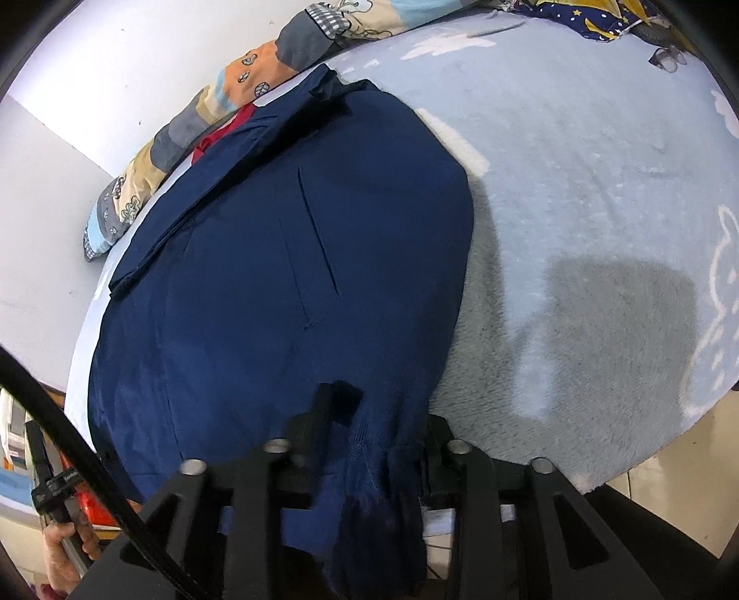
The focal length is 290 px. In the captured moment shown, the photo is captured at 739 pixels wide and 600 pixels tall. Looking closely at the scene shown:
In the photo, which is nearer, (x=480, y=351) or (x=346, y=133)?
(x=480, y=351)

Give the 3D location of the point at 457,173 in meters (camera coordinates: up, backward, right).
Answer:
(0.074, -0.127, 0.047)

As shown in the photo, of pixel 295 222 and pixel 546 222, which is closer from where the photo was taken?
pixel 546 222

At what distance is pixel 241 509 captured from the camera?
5.0 cm

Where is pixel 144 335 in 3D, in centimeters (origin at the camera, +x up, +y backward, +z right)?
(-2.0, -23.5, -23.7)

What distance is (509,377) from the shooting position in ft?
0.327

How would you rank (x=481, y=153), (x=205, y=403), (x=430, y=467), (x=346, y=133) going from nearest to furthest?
(x=430, y=467), (x=481, y=153), (x=205, y=403), (x=346, y=133)

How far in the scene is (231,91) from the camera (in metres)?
0.466

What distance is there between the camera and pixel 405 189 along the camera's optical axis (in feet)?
0.450

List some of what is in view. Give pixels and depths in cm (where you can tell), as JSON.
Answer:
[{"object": "patterned quilt", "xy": [194, 124], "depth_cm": 51.1}, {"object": "bed cover", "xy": [600, 207]}]

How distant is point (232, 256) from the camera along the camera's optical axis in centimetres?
19.1

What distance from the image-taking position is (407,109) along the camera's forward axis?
0.170 metres

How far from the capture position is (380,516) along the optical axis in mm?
86

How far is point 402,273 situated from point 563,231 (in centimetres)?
7.6

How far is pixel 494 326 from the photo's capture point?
4.21 inches

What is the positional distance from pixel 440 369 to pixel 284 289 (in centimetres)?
9.4

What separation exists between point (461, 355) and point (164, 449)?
22.5 cm

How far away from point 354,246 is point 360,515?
0.122 m
